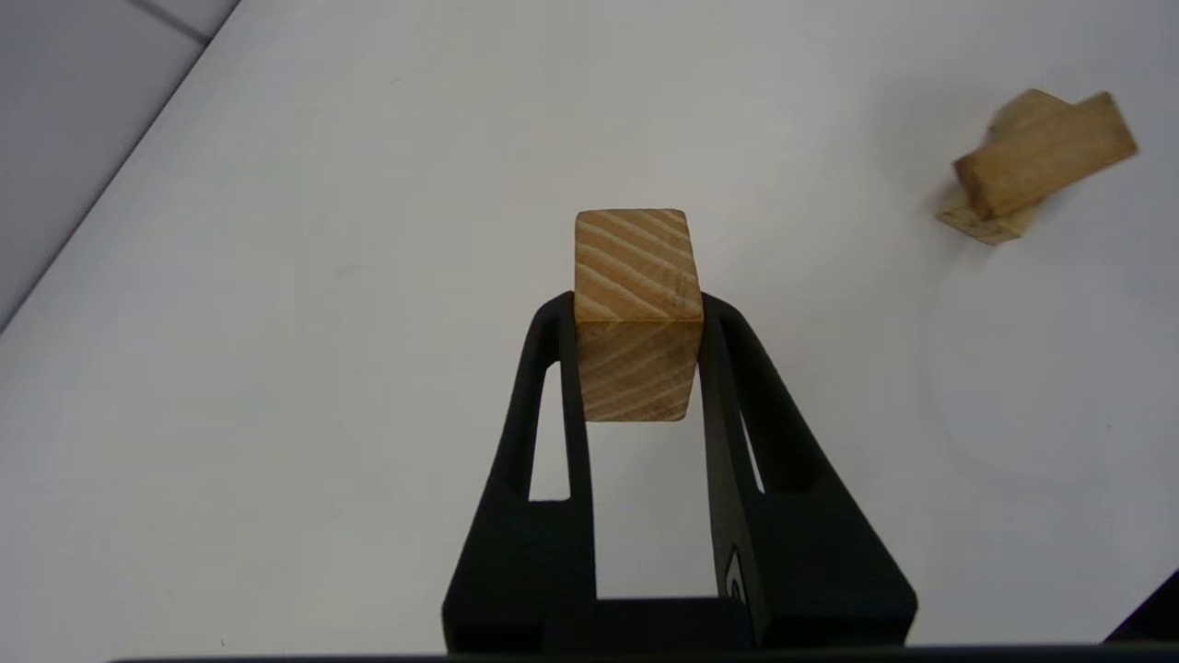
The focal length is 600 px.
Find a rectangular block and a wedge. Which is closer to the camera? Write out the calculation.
Rectangular block: pixel (1045, 152), depth ≈ 24.3 cm
Wedge: pixel (632, 277), depth ≈ 12.3 cm
Depths: 12.3 < 24.3
Closer to the camera: wedge
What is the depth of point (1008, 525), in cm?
29.1
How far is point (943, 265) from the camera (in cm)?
29.4
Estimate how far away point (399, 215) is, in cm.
33.4
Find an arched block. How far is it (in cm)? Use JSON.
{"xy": [986, 224], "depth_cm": 26.8}
